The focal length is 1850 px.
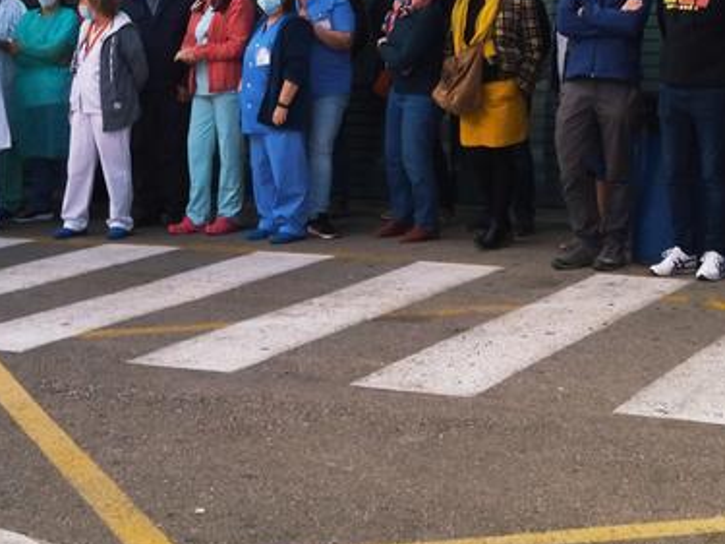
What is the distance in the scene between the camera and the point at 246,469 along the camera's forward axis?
6609mm

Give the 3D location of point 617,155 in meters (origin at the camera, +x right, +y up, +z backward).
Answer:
(1.49, 0.68, -10.74)

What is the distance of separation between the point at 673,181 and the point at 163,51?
168 inches

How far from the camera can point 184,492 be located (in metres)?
6.32

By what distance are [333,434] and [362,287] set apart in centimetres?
346

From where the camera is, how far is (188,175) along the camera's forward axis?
13.6 meters

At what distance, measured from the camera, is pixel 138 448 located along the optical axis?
6.93 metres

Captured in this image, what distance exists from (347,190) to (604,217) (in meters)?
3.15

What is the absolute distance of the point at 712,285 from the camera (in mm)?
10358

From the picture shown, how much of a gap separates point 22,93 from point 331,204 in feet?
8.26

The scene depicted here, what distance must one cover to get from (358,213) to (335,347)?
5336 mm

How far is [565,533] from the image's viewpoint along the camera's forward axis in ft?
18.9

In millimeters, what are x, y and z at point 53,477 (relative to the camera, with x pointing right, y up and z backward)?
(-1069, -707, -6531)

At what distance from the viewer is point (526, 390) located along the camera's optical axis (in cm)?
779

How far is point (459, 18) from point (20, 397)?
492 cm

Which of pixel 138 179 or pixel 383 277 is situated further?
pixel 138 179

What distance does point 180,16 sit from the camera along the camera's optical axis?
13232 mm

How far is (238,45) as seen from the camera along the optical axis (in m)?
12.5

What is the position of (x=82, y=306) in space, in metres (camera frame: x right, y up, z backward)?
(-1.49, -0.18, -10.00)
